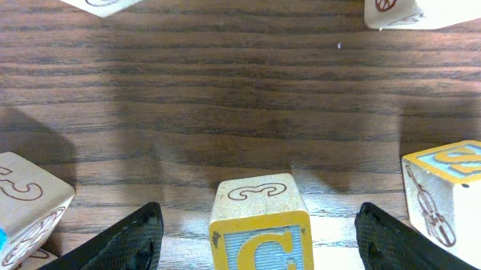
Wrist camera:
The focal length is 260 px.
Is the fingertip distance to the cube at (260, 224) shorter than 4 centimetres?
yes

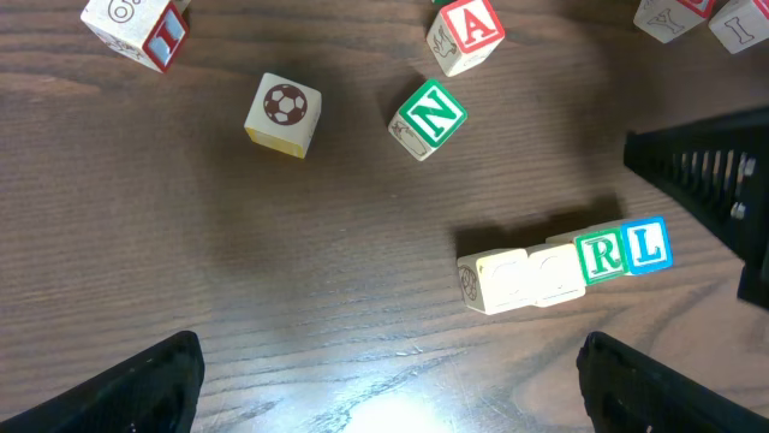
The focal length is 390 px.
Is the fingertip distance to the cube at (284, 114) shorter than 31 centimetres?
yes

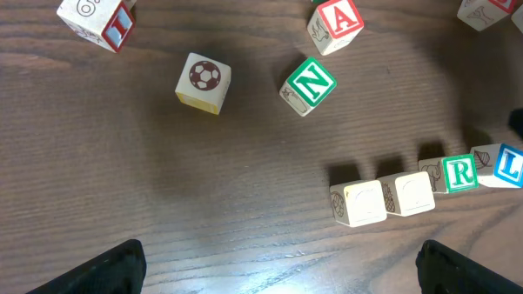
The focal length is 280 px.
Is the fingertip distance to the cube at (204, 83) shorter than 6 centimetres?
no

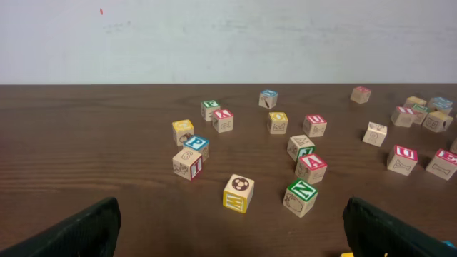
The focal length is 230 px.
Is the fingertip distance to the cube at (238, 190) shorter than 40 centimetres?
yes

